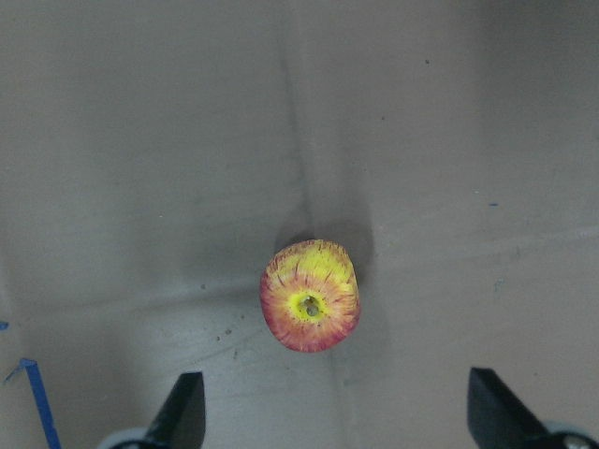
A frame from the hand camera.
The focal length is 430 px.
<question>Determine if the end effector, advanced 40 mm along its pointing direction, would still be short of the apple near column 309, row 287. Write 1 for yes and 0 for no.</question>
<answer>1</answer>
